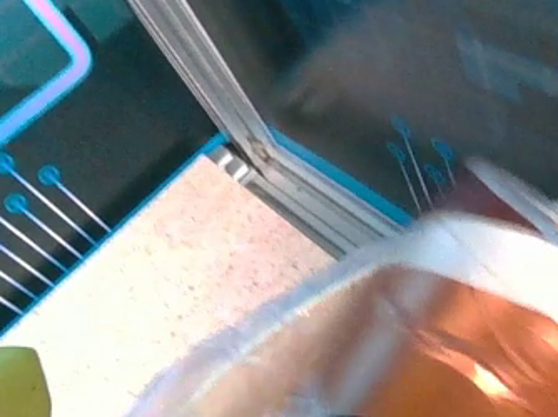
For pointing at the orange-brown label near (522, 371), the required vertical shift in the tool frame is down.
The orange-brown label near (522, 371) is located 43 mm from the end effector's fingertips.
